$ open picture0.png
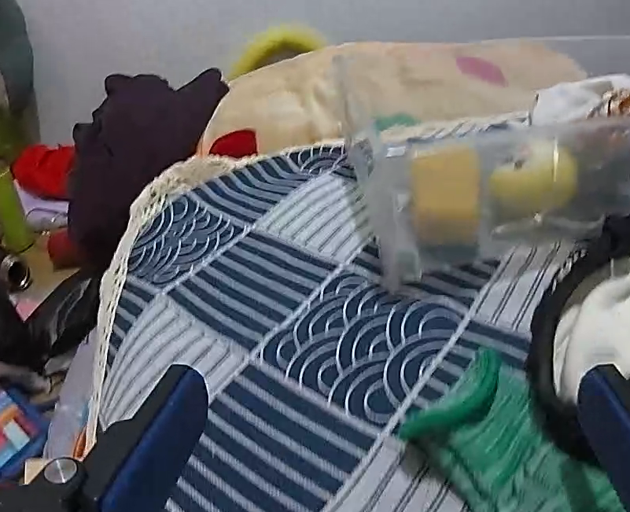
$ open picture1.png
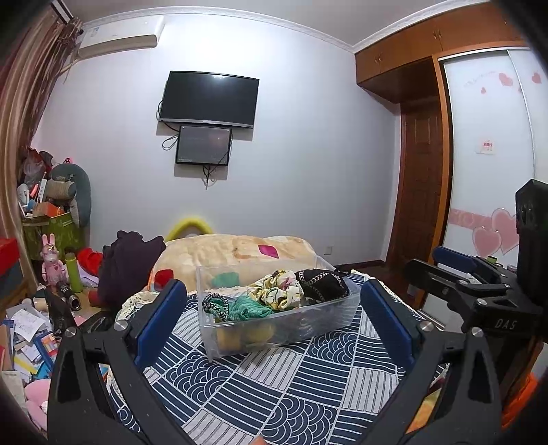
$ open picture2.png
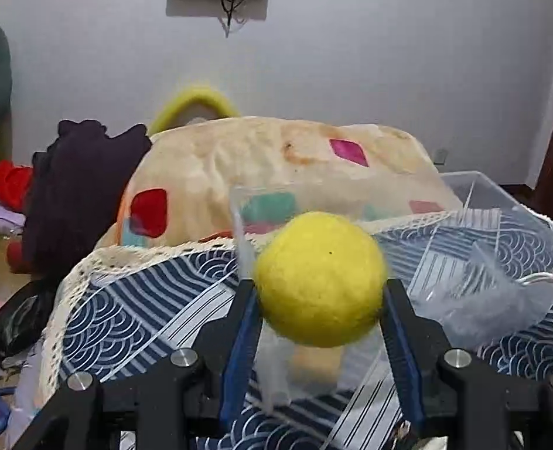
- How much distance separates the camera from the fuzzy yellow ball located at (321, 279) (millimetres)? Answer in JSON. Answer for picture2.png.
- {"estimate_mm": 108}
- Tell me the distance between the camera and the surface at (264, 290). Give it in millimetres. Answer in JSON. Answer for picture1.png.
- {"estimate_mm": 307}
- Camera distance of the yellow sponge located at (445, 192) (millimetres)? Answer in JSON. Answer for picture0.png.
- {"estimate_mm": 207}
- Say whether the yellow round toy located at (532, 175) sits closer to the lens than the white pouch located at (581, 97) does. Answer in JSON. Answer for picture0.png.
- {"estimate": true}
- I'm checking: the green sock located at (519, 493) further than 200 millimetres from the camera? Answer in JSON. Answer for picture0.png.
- {"estimate": false}
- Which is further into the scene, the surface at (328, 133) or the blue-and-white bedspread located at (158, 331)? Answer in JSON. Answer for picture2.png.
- {"estimate": "surface at (328, 133)"}
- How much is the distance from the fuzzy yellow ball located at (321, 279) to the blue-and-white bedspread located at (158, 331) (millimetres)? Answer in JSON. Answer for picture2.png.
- {"estimate_mm": 203}
